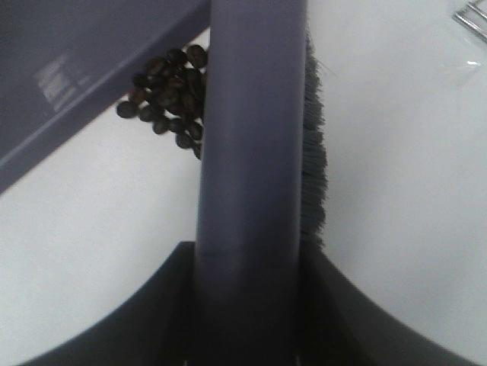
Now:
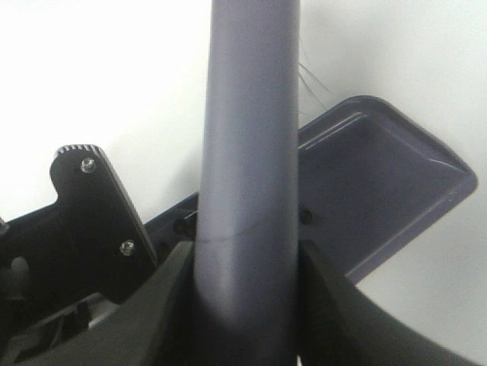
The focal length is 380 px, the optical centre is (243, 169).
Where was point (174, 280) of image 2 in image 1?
on the gripper
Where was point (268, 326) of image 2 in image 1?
moved
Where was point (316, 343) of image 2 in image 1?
on the gripper
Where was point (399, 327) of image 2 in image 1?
on the gripper
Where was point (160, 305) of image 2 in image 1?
on the gripper
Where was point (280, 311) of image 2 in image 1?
moved
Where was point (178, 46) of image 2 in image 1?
out of view
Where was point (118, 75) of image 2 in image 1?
out of view
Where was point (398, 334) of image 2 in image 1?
on the gripper
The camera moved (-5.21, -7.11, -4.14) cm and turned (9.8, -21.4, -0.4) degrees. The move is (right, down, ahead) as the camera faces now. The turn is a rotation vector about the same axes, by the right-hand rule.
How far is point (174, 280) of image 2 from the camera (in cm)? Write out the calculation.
In image 1: it moves with the camera, so can't triangulate
Depth ≈ 9.1 cm
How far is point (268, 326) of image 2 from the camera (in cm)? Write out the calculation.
In image 1: it moved, so can't triangulate
Depth ≈ 9.3 cm
